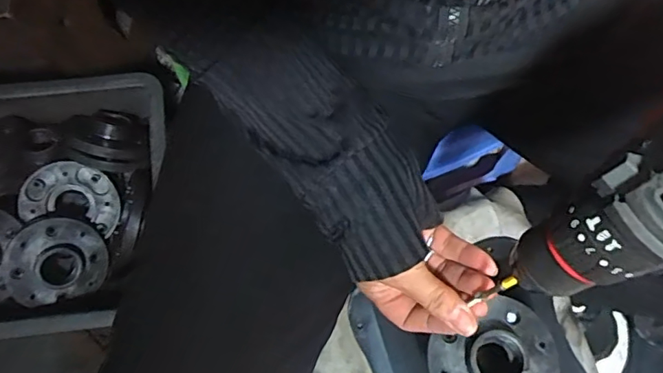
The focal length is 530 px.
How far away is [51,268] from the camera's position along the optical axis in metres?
0.545

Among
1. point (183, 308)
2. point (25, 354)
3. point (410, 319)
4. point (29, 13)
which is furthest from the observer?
point (25, 354)

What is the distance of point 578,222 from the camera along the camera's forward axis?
0.242 m

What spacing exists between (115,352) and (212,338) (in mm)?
60

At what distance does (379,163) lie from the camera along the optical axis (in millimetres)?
334

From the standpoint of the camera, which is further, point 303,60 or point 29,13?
point 29,13

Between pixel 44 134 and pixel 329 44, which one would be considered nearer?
pixel 329 44

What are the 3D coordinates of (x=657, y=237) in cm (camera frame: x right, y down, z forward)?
(12.5, 2.0, 20.7)

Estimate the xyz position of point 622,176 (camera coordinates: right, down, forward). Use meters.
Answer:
(0.117, -0.004, 0.218)

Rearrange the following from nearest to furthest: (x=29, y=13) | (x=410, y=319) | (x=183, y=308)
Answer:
(x=183, y=308) < (x=410, y=319) < (x=29, y=13)

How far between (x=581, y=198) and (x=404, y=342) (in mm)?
269

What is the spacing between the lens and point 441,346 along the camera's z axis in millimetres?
405

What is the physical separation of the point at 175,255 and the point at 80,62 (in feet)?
1.172

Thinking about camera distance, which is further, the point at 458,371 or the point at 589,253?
the point at 458,371

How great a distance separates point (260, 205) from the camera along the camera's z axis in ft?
1.171

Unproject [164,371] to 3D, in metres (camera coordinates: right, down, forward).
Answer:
(-0.104, 0.116, 0.323)

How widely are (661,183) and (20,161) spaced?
567 millimetres

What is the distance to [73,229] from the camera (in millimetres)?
528

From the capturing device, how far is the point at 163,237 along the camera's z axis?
1.185 feet

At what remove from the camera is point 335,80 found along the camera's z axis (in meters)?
0.347

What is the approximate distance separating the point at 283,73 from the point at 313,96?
2.4 cm

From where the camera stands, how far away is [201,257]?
350 millimetres

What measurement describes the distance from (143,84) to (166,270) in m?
0.282
